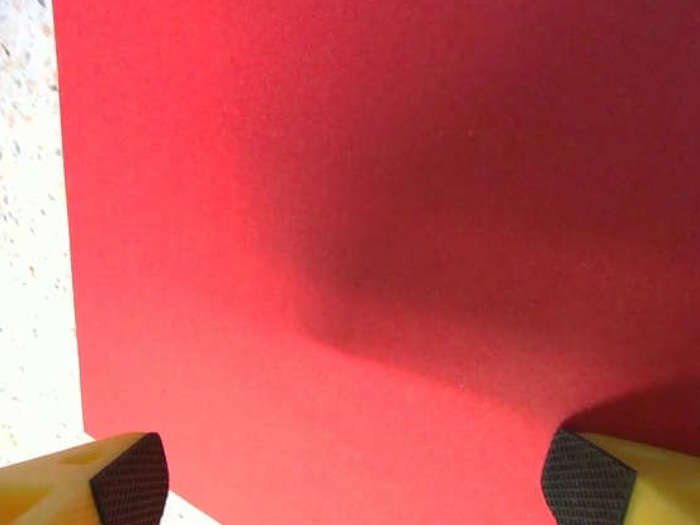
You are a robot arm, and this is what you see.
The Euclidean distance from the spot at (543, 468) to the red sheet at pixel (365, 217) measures sixty millimetres.
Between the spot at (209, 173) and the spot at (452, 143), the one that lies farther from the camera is the spot at (209, 173).
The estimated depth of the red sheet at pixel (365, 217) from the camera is ninety-eight millimetres.
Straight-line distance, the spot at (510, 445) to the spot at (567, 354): twenty-three millimetres.
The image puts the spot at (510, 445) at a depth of ninety-five millimetres.
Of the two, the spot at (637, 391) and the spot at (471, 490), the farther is the spot at (471, 490).
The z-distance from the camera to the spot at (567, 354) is eighty-five millimetres.
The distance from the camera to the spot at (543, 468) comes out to ninety-four millimetres.
